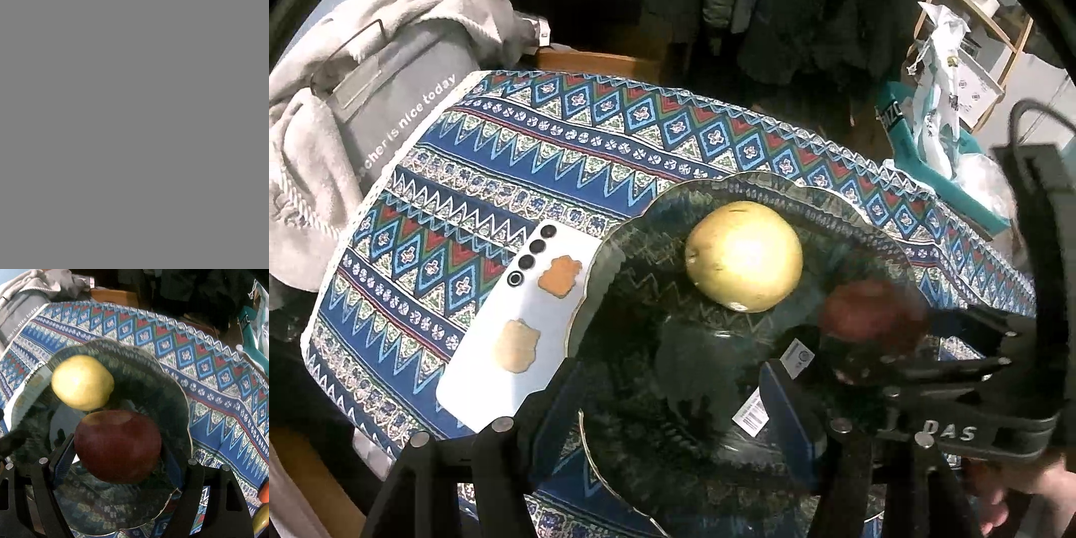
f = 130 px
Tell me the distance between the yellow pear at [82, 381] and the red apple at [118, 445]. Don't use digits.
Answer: Eighty-seven millimetres.
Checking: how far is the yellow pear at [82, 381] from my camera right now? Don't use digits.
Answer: One hundred thirty-two millimetres.
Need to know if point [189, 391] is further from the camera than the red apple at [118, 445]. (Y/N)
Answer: Y.
